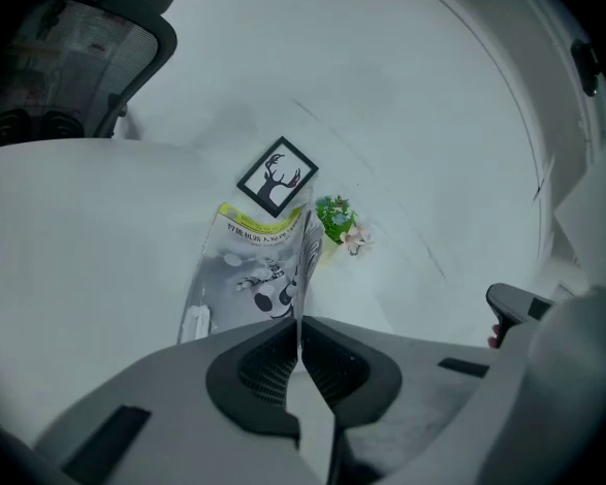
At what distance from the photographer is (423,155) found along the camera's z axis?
1.404ft

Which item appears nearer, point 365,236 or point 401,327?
point 365,236

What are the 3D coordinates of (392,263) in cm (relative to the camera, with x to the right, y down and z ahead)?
(36.9, 8.7, 58.9)

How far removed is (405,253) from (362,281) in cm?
20.9

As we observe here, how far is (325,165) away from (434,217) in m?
0.474

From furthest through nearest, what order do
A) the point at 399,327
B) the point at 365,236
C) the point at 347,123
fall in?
the point at 399,327 → the point at 347,123 → the point at 365,236

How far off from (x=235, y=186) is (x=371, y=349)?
1.603 feet

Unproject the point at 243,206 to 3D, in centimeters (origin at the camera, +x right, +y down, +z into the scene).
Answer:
(-17.5, -10.5, 43.2)

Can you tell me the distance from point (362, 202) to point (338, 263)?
24.1 centimetres

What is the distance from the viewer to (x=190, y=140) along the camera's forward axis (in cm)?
40.9

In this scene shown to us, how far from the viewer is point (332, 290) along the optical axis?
0.494 m

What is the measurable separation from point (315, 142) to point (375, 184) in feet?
0.773

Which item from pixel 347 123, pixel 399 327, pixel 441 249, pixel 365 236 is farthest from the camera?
pixel 399 327

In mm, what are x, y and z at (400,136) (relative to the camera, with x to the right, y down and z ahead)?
(324, -350, 411)

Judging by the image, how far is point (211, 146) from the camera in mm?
422

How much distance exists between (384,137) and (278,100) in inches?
14.01

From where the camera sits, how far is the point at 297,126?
0.410 m

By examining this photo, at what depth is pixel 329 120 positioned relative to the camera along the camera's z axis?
40.2 cm

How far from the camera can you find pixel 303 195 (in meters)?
0.488

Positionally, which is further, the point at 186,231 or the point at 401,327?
the point at 401,327

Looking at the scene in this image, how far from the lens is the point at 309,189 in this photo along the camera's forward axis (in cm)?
48.3

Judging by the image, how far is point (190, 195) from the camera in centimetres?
42.4

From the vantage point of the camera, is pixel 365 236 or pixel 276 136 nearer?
pixel 365 236
